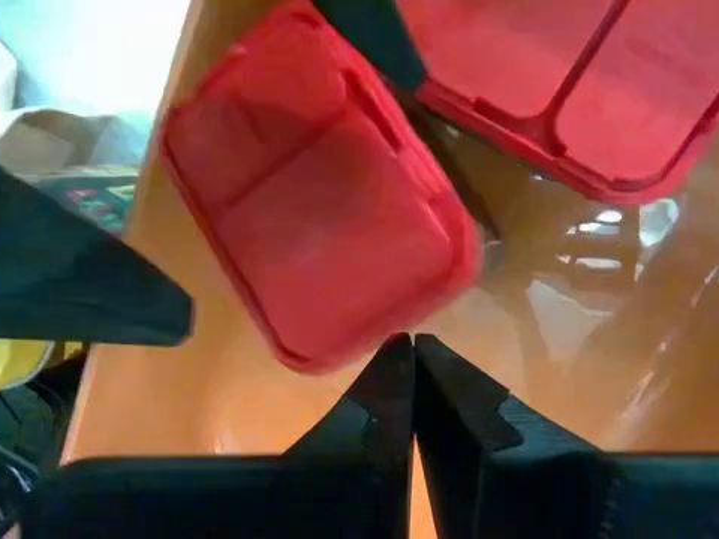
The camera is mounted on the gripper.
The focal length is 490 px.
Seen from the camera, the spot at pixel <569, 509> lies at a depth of 1.5 in.
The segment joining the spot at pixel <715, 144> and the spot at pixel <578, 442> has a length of 5.5 in.
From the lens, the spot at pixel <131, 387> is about 6.1 in away.
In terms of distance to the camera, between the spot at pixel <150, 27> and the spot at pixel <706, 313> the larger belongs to the spot at pixel <150, 27>.
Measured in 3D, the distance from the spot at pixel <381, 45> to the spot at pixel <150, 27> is 6.3 in.
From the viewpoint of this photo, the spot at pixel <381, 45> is 2.6 in away.
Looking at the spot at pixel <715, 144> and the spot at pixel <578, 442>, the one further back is the spot at pixel <715, 144>.
